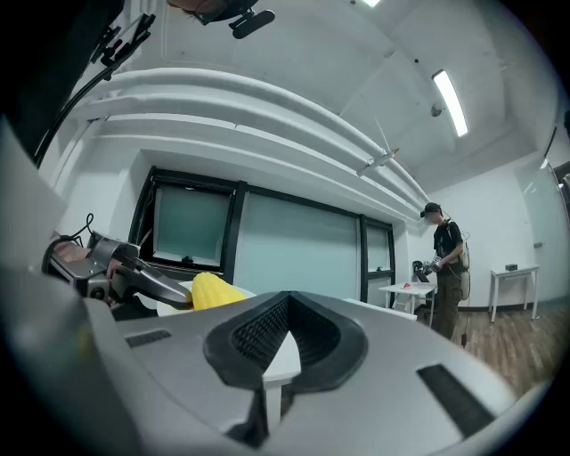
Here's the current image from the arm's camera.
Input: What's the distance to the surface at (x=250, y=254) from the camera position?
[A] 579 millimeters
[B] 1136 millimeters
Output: B
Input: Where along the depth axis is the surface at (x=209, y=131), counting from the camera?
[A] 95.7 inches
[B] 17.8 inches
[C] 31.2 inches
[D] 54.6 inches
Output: C
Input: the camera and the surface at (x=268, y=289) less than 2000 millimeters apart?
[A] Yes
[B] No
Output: A
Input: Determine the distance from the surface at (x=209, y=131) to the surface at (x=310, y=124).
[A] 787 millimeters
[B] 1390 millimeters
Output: A
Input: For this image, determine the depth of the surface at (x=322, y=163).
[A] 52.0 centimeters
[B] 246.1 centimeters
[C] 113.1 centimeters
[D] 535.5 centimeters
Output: C
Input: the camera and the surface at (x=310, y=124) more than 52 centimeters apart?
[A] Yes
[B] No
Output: A
